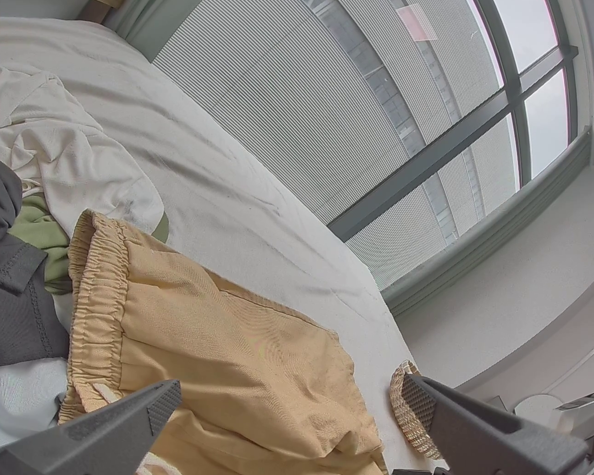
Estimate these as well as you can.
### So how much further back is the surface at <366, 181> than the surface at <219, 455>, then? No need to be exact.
129 cm

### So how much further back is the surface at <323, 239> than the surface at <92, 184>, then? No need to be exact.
84 cm

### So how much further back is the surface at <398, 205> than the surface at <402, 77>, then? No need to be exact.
34 cm

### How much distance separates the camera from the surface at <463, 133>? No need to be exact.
122 cm

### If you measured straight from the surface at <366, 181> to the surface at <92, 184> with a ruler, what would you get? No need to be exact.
141 cm

